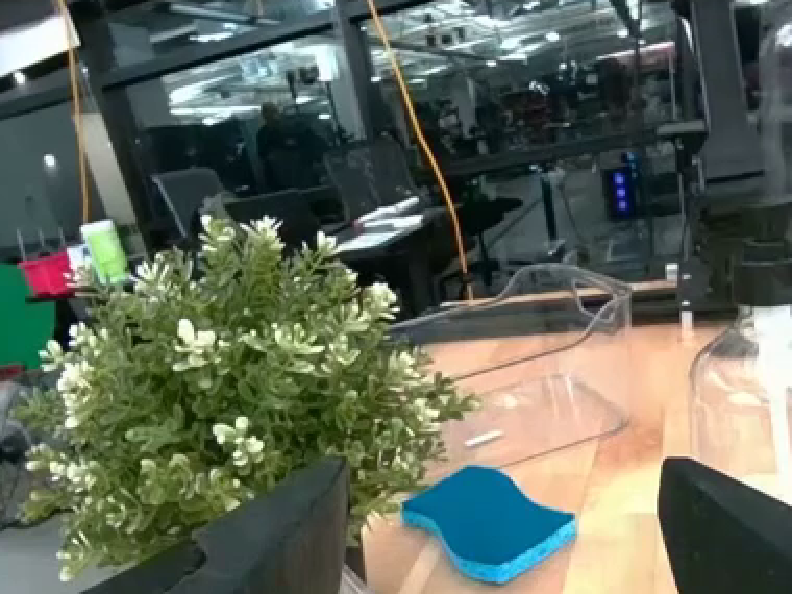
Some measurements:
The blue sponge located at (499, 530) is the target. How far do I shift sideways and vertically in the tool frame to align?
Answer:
It's 2.0 centimeters right and 17.8 centimeters down.
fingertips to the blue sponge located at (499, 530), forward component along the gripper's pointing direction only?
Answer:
Still 25.6 centimeters.
